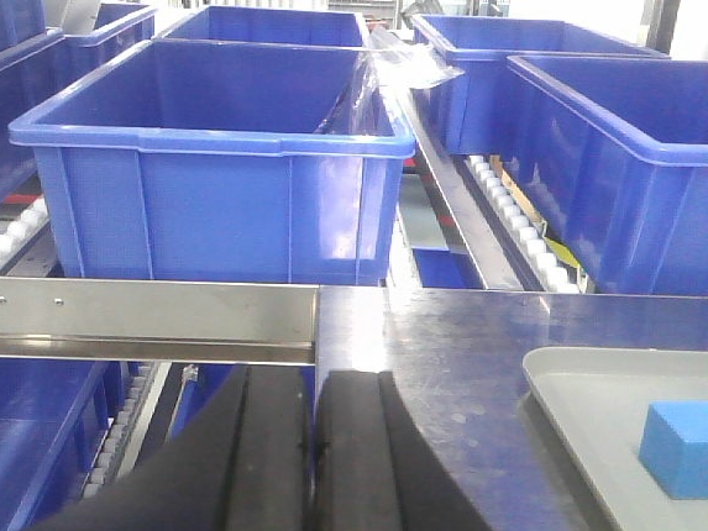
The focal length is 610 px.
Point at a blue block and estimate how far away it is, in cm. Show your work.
Position in the image: (686, 448)
Endpoints: (673, 401), (673, 498)
Apparent span = 498 - 401 = 97 px
Physical span ≈ 4.8 cm
Depth = focal length × physical span / apparent span = 610 × 4.8 / 97 = 30.2 cm
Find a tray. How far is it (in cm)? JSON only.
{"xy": [560, 384], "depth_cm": 40.4}
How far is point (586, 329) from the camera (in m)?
0.491
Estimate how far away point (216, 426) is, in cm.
9.5
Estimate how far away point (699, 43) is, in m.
1.177
